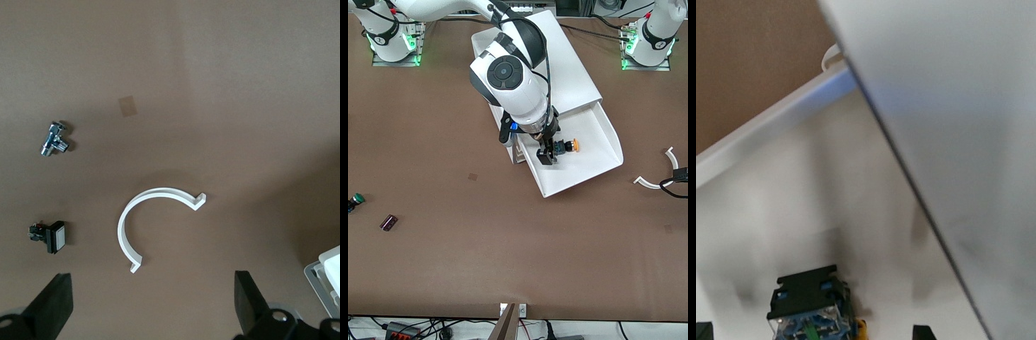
gap between jaw tips and the button located at [817, 334]? In cm, please.

1.0 cm

